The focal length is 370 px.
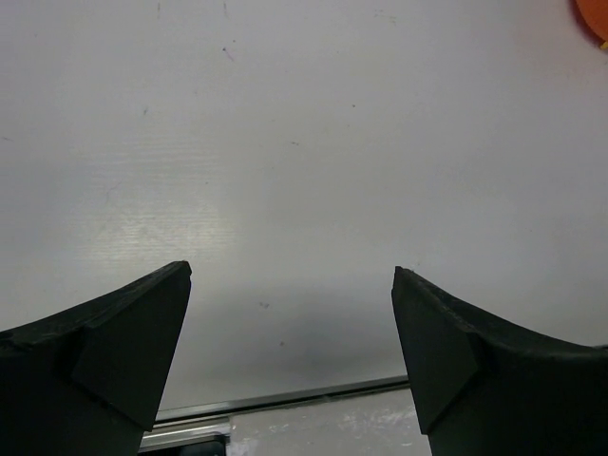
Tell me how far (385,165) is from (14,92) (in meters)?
0.35

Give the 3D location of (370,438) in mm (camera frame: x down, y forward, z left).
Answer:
(197, 353, -64)

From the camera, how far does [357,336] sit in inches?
14.33

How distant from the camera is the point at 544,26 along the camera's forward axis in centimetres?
45.0

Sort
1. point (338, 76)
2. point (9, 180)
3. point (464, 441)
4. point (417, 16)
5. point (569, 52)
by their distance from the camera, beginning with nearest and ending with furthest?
point (464, 441), point (9, 180), point (338, 76), point (417, 16), point (569, 52)

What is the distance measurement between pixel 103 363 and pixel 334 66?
1.222 feet

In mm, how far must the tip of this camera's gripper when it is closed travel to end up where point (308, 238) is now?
215

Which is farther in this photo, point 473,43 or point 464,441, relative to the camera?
point 473,43

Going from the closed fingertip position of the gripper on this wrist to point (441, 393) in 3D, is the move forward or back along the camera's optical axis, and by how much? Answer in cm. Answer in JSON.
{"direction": "back", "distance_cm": 5.5}

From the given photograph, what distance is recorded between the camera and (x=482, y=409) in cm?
7.4

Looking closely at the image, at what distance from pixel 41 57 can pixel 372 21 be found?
32.7 cm

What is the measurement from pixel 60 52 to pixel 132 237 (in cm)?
18.1

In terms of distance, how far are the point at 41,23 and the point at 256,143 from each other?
0.717 feet

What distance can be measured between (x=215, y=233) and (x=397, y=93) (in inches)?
9.54

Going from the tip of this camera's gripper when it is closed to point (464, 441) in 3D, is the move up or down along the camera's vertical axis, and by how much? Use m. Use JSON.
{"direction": "down", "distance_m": 0.031}

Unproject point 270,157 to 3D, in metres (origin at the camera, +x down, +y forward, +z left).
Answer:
(-0.072, 0.364, 0.033)

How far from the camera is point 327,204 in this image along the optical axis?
0.37 m

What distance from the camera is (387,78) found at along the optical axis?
399 mm

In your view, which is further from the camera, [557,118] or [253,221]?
[557,118]

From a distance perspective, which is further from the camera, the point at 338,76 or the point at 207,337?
the point at 338,76

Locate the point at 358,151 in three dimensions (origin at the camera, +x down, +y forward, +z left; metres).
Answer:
(-0.082, 0.384, -0.056)

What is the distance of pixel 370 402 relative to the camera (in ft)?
1.17

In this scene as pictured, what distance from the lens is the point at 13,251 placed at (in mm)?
311

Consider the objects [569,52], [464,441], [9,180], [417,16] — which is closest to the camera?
[464,441]

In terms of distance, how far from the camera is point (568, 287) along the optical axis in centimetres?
41.9

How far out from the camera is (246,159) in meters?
0.36

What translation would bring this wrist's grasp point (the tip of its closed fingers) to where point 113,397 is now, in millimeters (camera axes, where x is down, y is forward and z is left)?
(25, -58, 41)
